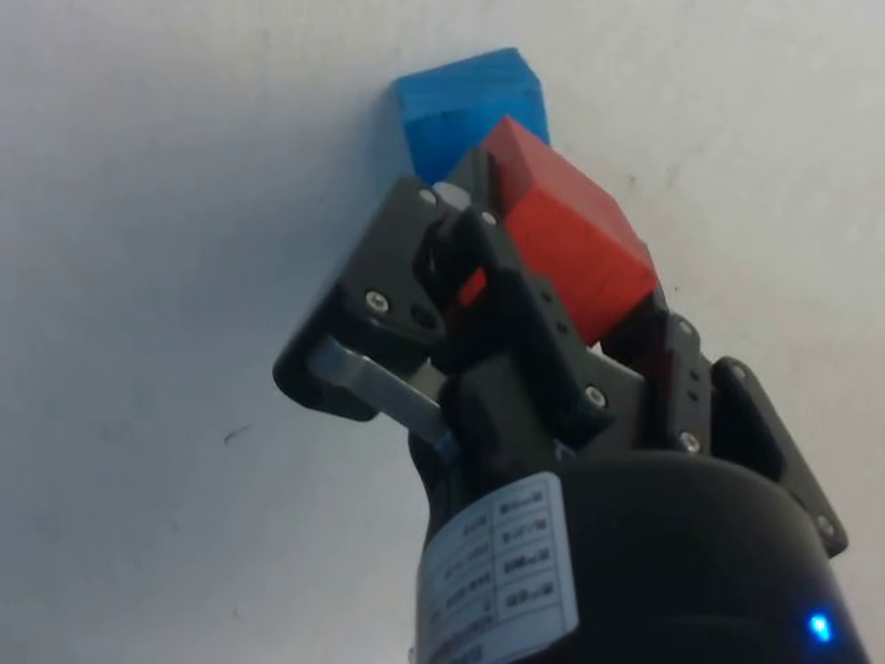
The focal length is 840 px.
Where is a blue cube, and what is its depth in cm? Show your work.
Pixel: (465, 108)
Edges: (405, 133), (543, 94)
Size in the image = sqrt((543 - 405)**2 + (133 - 94)**2) = 143 px
True size ~ 5.0 cm
Distance = focal length * true size / size in the image = 840 * 5.0 / 143 = 29.4 cm
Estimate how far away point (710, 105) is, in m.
0.36
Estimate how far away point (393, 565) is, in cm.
48.7
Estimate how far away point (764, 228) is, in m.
0.40
